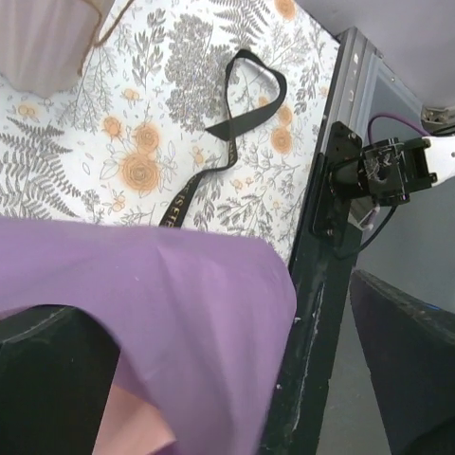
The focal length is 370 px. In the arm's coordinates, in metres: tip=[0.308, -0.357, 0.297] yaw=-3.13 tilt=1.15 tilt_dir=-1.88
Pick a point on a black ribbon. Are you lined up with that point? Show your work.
Black ribbon: at (228, 130)
Spot straight below the gripper: (86, 285)
Error right in the image ≈ 0.159 m
Error up in the image ≈ 0.202 m
Image right, in the arm's axes = (cos(yaw), sin(yaw)) = (cos(-3.13), sin(-3.13)) = (-1.000, -0.012)
Image up, in the arm's axes = (-sin(yaw), cos(yaw)) = (0.012, -1.000)
Move = error right × image right + error up × image up = 0.159 × (-1.000, -0.012) + 0.202 × (0.012, -1.000) = (-0.157, -0.204) m
Goal = tip + move = (0.308, -0.357) + (-0.157, -0.204) = (0.151, -0.561) m
Length of the move = √((-0.157)² + (-0.204)²) = 0.257 m
Lined up (within 0.02 m)? 0.257 ≥ 0.02, so no
